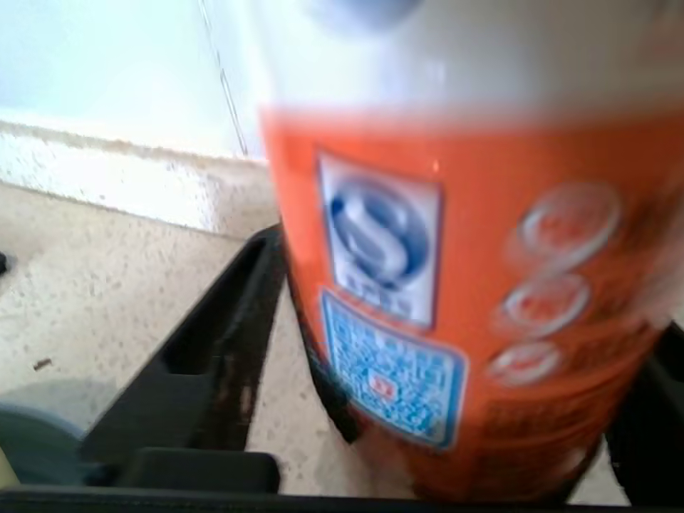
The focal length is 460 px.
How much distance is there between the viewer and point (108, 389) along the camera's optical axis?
0.197 metres

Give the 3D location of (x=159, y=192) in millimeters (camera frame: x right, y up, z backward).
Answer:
(-100, 35, -264)

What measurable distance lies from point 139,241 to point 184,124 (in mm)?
72

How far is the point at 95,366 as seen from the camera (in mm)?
207

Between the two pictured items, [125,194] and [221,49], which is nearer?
[221,49]

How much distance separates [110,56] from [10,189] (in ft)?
0.479

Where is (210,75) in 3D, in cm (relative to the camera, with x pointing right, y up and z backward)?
(-6.1, 8.5, -22.3)

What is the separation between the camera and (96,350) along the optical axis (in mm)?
213

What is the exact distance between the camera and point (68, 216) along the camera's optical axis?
0.294m

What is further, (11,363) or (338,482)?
(11,363)

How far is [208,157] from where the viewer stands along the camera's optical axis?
249 millimetres

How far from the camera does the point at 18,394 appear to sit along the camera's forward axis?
20.1 cm

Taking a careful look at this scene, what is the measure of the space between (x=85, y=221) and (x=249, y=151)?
0.123 m

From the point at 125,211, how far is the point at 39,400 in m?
0.125

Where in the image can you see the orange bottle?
(494, 284)

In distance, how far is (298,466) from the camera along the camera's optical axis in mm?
155

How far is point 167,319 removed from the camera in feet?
0.726

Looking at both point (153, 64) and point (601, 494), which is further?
point (153, 64)
